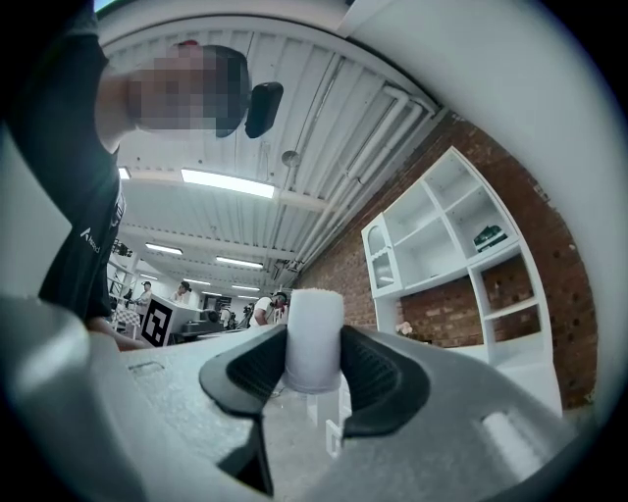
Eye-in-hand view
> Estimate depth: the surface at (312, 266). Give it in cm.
Around 372.5cm.
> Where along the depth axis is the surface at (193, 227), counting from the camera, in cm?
Around 292.0cm.
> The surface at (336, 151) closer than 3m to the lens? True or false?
True.
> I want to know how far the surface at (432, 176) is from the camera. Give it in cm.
Around 79.5cm.
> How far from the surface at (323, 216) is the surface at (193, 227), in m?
Around 3.092m.
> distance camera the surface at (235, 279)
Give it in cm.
Around 482.4cm.
